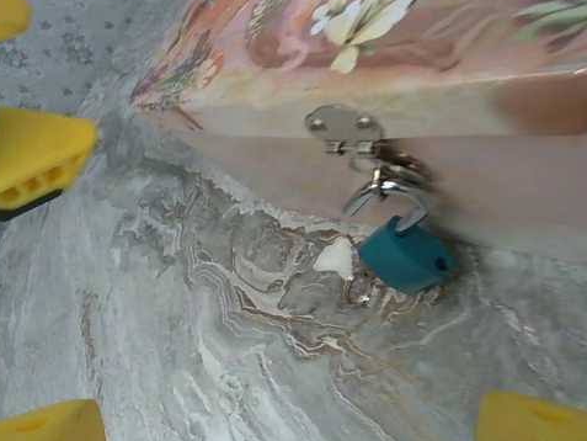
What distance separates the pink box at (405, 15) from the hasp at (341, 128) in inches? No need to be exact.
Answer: 1
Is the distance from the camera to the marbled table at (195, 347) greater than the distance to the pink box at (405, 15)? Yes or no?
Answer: yes
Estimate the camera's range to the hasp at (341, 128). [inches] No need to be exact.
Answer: 5
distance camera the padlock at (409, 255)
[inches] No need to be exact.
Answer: 6
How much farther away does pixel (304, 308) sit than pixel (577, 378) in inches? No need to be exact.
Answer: 3
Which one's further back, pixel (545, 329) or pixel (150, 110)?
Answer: pixel (150, 110)
